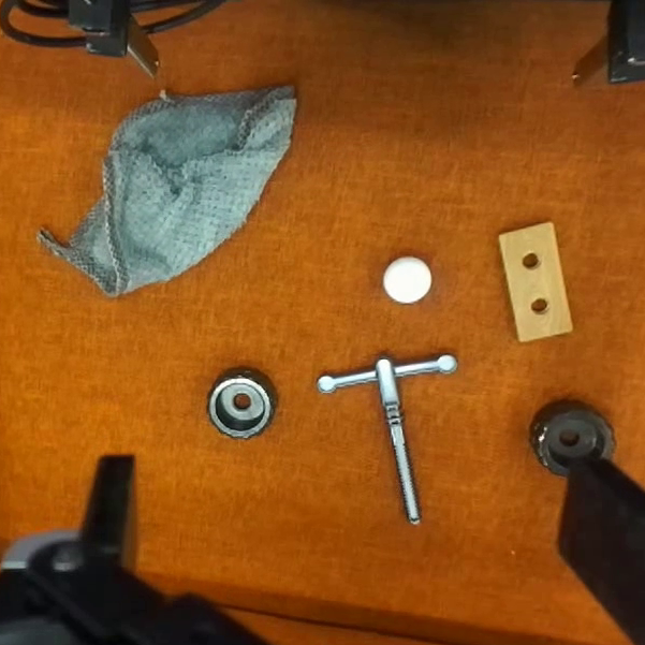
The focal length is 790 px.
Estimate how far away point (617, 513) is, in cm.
14.0
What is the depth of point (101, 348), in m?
0.709
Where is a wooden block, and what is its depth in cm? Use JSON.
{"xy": [529, 248], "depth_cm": 61.5}
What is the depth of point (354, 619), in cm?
73.6
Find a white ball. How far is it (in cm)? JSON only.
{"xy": [405, 275], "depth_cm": 62.2}
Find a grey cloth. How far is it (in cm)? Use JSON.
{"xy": [200, 146], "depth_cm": 63.9}
